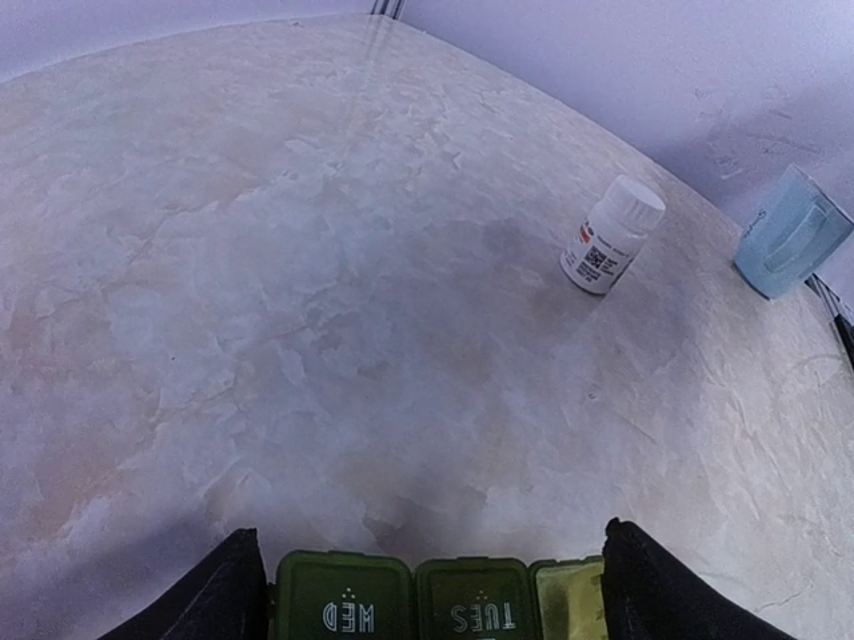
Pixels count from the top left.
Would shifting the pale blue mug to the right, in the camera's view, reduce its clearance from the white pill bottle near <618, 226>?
no
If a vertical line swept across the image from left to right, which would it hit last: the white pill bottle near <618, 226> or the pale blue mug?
the pale blue mug
